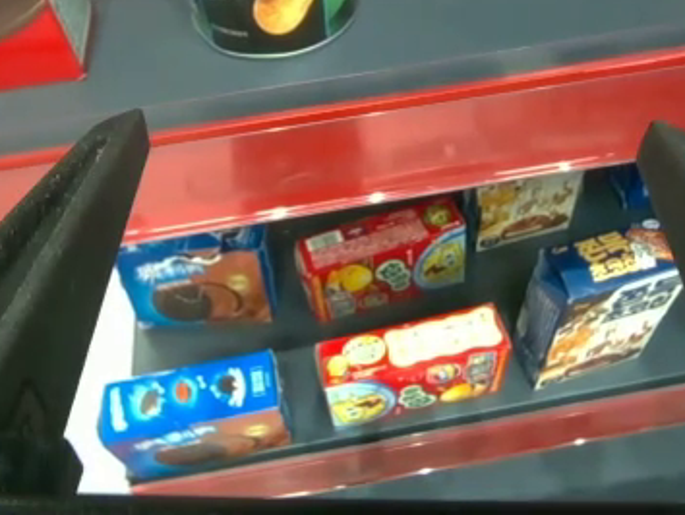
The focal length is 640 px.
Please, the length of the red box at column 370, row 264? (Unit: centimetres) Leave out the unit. 14.3
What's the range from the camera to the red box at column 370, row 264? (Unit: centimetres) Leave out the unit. 53.3
